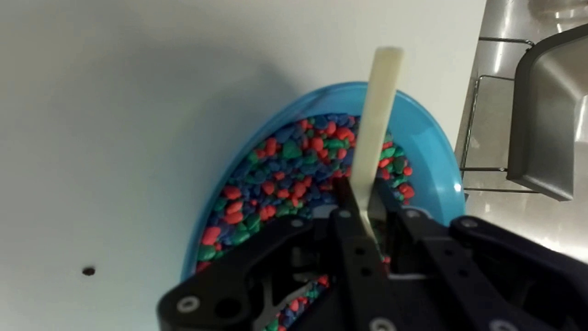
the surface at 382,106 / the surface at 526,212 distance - 238.6 cm
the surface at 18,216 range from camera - 13.8 cm
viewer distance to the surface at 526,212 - 206.9 cm
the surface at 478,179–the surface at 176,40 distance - 181.9 cm
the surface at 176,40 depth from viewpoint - 16.6 cm
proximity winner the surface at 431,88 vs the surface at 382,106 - the surface at 382,106
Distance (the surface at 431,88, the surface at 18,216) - 28.2 cm
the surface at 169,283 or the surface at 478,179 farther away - the surface at 478,179
